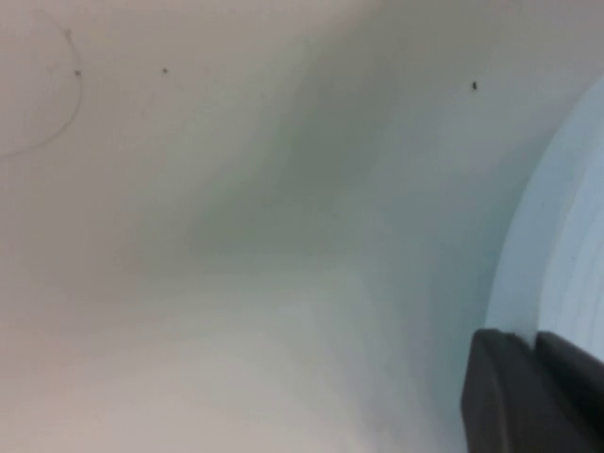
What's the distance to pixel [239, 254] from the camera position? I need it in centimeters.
14.7 cm
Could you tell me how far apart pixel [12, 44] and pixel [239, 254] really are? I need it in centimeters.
7.2 cm
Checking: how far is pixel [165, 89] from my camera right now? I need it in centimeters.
14.3 cm
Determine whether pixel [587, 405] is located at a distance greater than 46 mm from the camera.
yes
